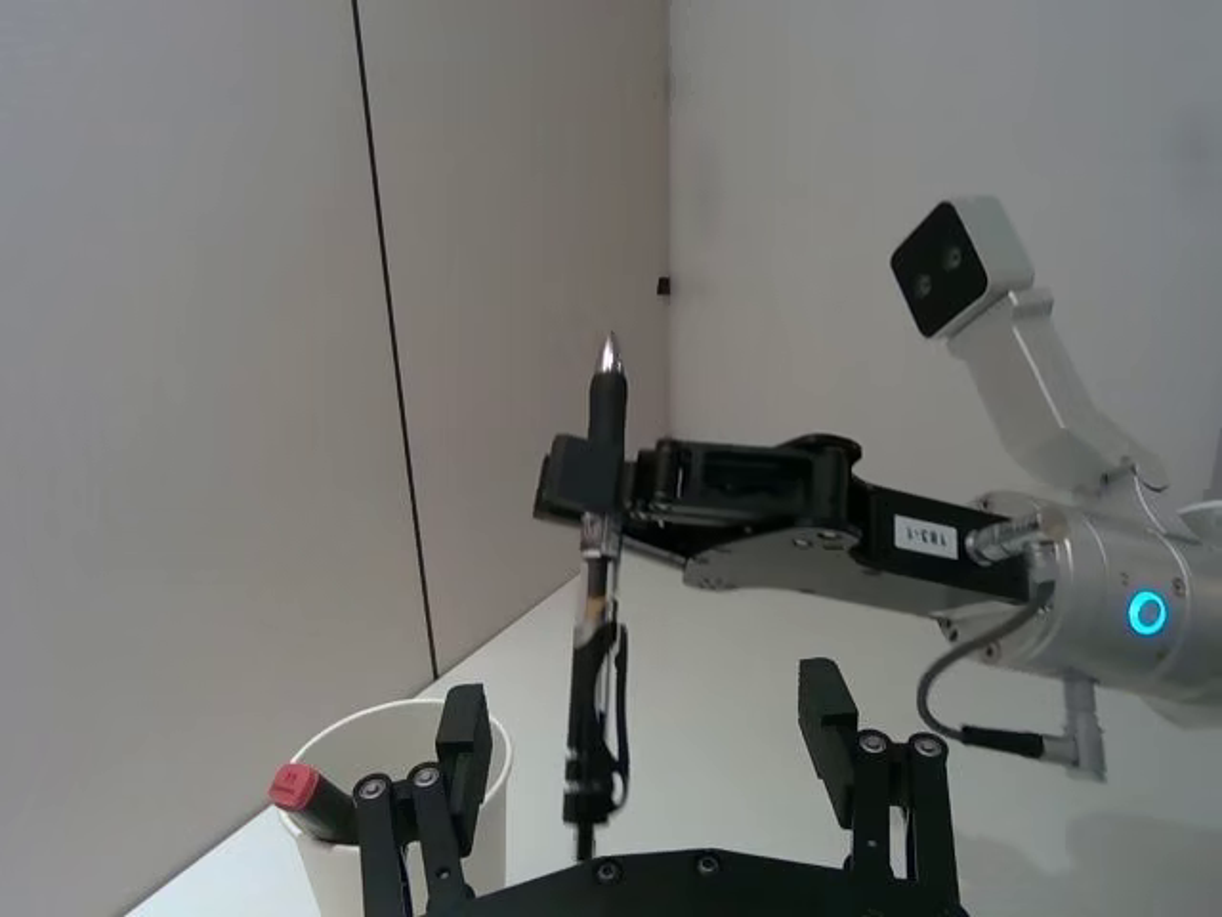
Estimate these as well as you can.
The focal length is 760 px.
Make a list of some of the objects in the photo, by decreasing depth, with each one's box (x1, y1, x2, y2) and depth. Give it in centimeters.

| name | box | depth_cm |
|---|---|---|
| white cup | [279, 699, 512, 917] | 33.4 |
| red capped marker | [267, 762, 357, 844] | 24.8 |

